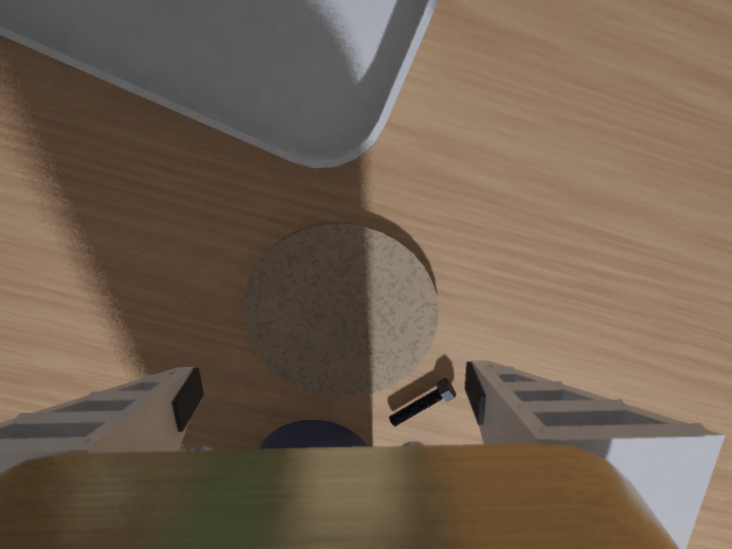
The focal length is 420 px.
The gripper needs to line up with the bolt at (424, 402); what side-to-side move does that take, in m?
0.037 meters to the right.
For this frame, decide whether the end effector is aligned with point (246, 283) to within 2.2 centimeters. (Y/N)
N
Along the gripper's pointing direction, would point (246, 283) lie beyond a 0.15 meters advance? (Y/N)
N
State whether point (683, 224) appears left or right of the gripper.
Hmm, right.
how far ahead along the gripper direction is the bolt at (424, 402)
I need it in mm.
About 62 millimeters.
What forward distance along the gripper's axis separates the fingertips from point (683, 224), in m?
0.064 meters ahead.
